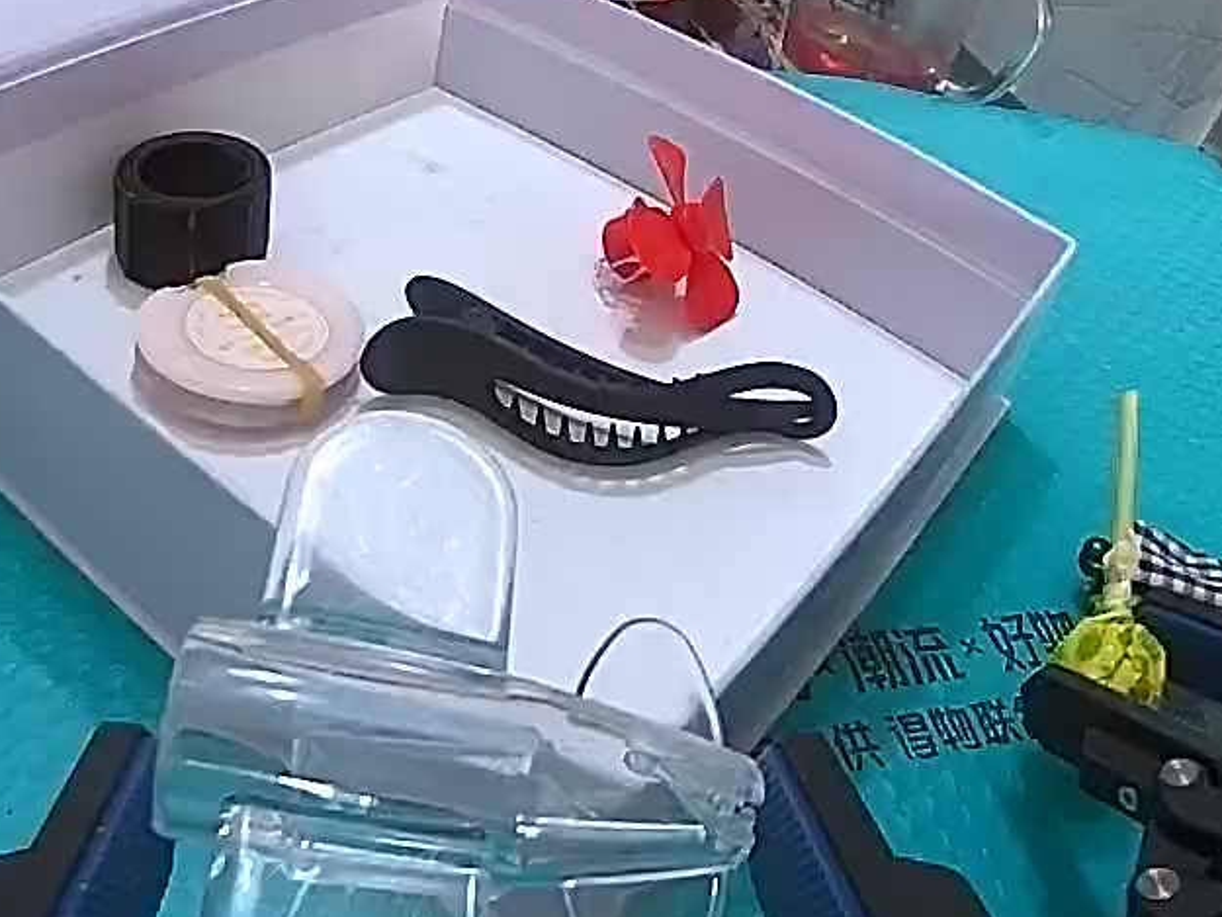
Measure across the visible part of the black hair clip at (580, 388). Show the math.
Actual size ≈ 10.9 cm
Opposite edges: (372, 338), (796, 441)
Size in pixels = √((796 − 372)² + (441 − 338)²) = 436 px
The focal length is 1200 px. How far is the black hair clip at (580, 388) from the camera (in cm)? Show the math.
Distance = focal length × actual size / size in pixels = 1200 × 10.9 / 436 = 30.0 cm
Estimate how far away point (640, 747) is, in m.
0.11
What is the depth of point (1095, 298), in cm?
36.6
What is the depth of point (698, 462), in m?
0.28
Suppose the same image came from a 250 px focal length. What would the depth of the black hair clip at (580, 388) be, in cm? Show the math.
Distance = focal length × actual size / size in pixels = 250 × 10.9 / 436 = 6.2 cm
